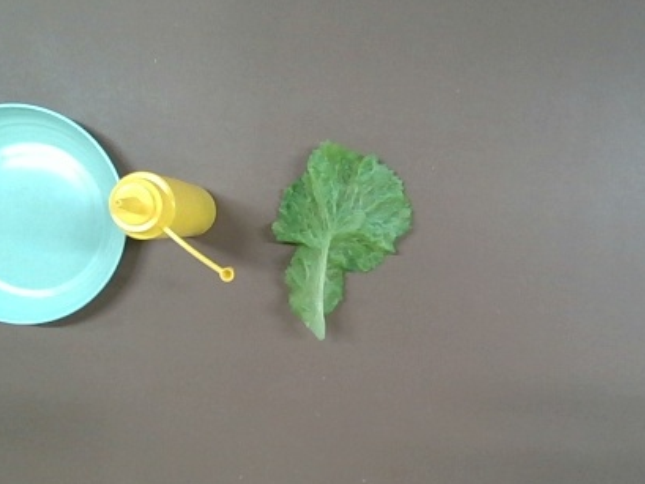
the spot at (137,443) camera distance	59.1cm.
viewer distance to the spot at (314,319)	54.4cm.
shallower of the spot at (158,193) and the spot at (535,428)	The spot at (158,193).
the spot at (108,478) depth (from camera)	59.3cm.
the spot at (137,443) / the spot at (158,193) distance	29.0cm.
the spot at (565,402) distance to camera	57.2cm.
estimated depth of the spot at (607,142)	56.3cm.
